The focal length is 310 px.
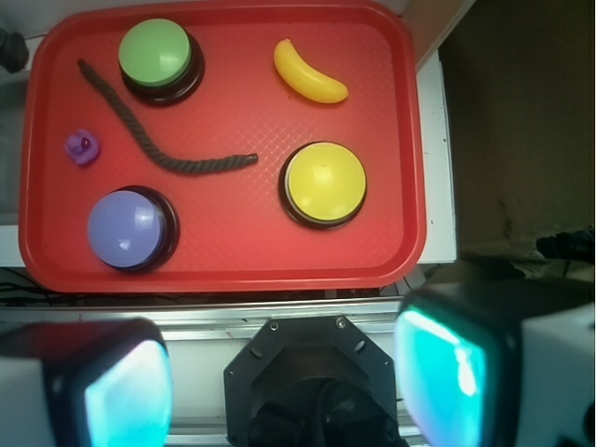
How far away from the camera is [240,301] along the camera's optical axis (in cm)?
32.1

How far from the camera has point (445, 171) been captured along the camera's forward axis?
1.062 ft

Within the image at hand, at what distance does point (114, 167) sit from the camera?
12.18 inches

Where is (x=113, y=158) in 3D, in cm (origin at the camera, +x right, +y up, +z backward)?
(-17.5, 7.2, -31.0)

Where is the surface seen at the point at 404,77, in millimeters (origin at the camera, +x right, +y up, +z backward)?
(126, 156, -310)

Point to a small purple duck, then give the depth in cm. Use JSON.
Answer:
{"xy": [82, 146], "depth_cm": 29.8}

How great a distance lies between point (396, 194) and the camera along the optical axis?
315 millimetres

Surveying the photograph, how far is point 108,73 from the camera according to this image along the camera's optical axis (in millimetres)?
314

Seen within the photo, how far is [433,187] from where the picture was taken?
0.32 metres

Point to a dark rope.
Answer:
[158,150]

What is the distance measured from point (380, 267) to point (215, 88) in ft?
0.82

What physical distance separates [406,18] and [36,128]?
408 millimetres

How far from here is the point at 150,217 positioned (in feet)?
0.89

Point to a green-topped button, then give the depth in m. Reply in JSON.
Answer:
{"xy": [161, 59], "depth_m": 0.281}

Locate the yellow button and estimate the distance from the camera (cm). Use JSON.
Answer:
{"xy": [323, 183], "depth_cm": 28.2}

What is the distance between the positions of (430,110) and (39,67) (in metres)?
0.43

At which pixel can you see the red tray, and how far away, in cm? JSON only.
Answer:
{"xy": [233, 256], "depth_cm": 30.5}

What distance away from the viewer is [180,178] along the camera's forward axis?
1.016ft

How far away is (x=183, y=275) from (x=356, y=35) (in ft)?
1.02

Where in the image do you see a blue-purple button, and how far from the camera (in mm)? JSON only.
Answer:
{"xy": [130, 228], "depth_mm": 270}
